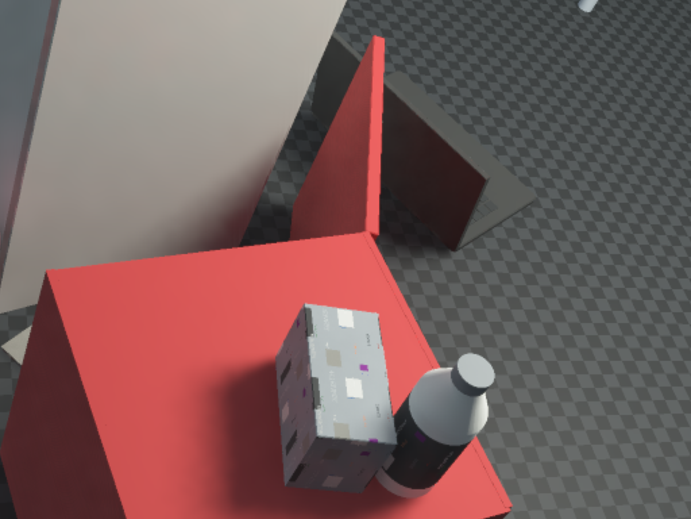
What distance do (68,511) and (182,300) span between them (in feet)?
0.671

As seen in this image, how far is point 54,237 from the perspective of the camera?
122.5cm

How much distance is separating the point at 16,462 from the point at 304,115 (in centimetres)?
73.8

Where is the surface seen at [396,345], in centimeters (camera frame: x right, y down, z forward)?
(4.6, 7.8, 104.6)

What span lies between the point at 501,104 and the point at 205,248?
2.155ft

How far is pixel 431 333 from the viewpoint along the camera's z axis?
4.905 feet

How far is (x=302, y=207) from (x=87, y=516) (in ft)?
2.056

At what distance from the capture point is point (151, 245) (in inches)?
52.93

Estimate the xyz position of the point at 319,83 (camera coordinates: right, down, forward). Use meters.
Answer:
(-0.037, -0.248, 1.612)

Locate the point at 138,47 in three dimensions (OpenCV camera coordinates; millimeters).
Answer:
(-193, -196, 1056)

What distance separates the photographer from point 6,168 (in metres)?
1.130

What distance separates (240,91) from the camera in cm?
119.7

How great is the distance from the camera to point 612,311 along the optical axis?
1640 millimetres

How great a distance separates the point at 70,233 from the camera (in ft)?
4.053

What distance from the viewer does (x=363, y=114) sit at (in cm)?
127.1

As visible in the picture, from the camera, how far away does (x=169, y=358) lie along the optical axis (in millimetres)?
950
